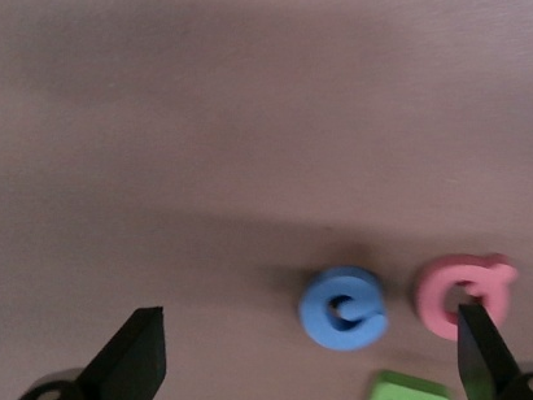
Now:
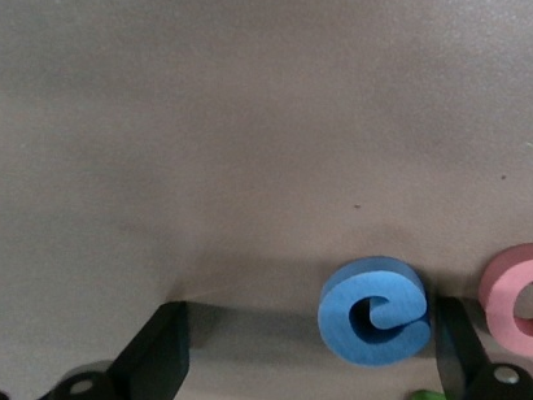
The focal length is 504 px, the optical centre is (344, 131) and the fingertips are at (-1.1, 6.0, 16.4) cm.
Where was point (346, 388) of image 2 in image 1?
[318, 363]
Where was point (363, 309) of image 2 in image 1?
[333, 305]
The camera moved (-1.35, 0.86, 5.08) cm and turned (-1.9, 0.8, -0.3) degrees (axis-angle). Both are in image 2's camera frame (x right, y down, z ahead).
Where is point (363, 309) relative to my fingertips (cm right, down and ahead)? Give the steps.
Same point in image 1: (333, 305)
Lens distortion: small
With the camera's turn undone = (333, 305) rotated by (1.9, -0.8, 0.3) degrees = (325, 286)
Parallax in x = 325 − 363 = -38 px
Pixels from centre = 325 − 344 = -19 px
Depth = (focal length × move right − pixels from centre × move ahead) ÷ parallax = (504 × (-1.35) − (-19) × 5.08) ÷ (-38) = (-680.4 − (-96.52)) ÷ (-38) = -583.88 ÷ (-38) = 15.4 cm
Right of the camera = (x − centre x) × depth ÷ focal length = (363 − 344) × 15.4 ÷ 504 = 0.6 cm
Down from the camera = (y − centre y) × depth ÷ focal length = (309 − 131) × 15.4 ÷ 504 = 5.4 cm
From the fingertips = (right, down, depth) − fingertips = (0.6, 5.4, 15.4) − (-1.1, 6.0, 16.4) = (1.7, -0.6, -1.0) cm
Between the fingers? yes
